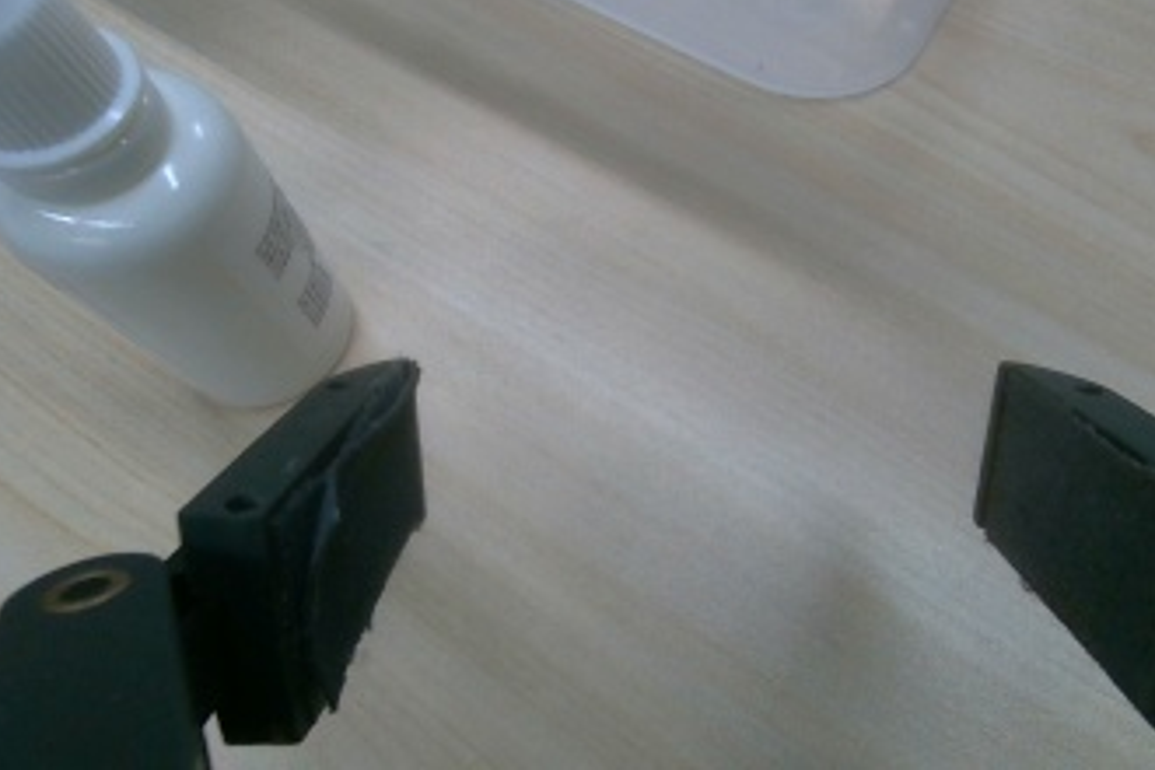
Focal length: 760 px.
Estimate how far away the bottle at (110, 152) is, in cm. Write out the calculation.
Real size: about 2.8 cm
Opposite edges: (26, 264), (169, 74)
Size in pixels = sqrt((169 - 26)^2 + (264 - 74)^2) = 238 px
Distance from the camera = focal length * real size / size in pixels = 760 * 2.8 / 238 = 8.9 cm
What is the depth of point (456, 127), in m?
0.158
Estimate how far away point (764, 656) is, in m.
0.118
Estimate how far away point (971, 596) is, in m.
0.122
